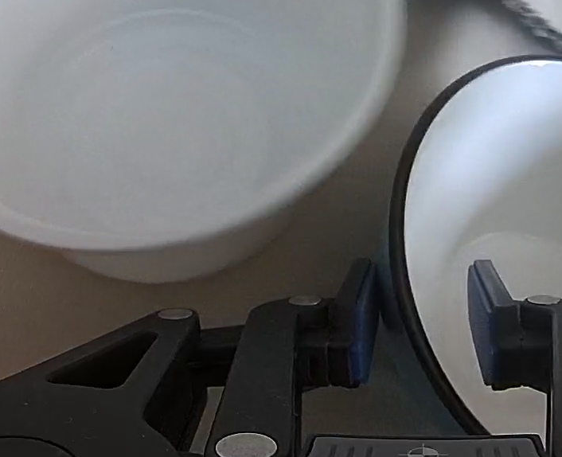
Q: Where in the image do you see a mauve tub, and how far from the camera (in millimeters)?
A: Not visible
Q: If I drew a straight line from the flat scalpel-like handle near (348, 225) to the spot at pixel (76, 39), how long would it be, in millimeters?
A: Not in frame
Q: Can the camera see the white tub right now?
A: Yes
